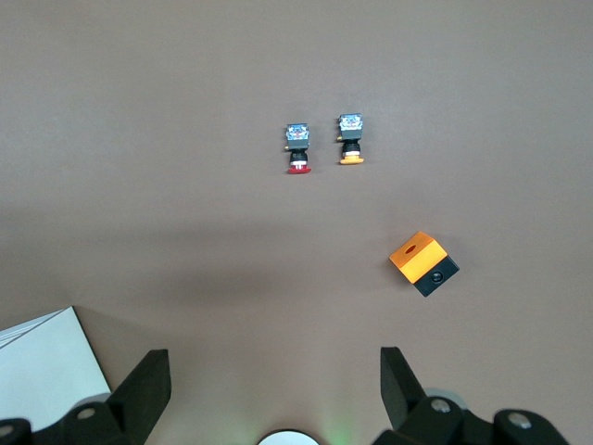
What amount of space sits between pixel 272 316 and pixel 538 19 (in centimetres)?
65.7

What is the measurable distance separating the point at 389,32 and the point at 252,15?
221mm

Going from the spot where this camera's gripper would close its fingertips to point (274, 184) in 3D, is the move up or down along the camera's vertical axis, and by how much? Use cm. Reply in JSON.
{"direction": "up", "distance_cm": 12.8}

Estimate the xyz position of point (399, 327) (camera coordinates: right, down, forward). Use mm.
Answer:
(185, 190, 654)

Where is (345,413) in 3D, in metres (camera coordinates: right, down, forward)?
(0.090, 0.365, 0.688)

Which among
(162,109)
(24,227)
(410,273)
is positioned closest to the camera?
(410,273)

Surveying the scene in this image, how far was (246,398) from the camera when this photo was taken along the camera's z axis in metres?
0.687

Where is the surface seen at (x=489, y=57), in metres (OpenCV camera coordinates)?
(0.307, -0.267, 0.571)

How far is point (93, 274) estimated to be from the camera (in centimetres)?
65.1

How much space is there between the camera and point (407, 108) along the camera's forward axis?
58.8 centimetres

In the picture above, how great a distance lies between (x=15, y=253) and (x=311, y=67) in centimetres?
62.4

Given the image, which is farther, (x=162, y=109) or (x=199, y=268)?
(x=199, y=268)

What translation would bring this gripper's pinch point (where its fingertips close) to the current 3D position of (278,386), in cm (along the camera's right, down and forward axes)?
(-2.8, 25.0, 51.8)

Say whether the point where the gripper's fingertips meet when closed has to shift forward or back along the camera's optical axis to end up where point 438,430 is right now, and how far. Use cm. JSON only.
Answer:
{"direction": "back", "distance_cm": 7.0}

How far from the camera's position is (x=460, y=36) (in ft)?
1.859

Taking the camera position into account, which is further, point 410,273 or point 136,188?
point 136,188

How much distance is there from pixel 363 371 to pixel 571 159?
0.515 m

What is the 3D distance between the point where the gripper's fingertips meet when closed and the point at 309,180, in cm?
47.0

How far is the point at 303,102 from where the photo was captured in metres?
0.591

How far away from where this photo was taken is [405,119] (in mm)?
591

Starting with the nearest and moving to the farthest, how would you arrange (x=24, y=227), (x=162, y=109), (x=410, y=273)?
1. (x=410, y=273)
2. (x=162, y=109)
3. (x=24, y=227)

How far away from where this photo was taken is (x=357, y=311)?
65.1 cm

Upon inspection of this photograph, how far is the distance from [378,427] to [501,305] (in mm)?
331

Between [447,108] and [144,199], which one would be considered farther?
[144,199]

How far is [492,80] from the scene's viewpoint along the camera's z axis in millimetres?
577

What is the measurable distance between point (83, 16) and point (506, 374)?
0.966 metres

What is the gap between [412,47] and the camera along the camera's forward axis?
0.571 metres
